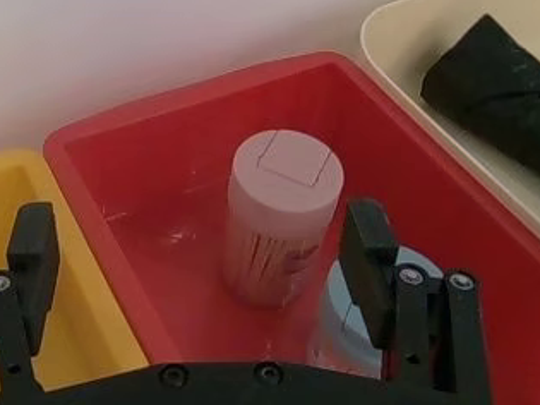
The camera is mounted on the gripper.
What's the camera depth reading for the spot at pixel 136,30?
I'd estimate 343 millimetres.
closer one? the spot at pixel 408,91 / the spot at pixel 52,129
The spot at pixel 52,129, I think.
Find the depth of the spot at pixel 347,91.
404 millimetres, roughly.
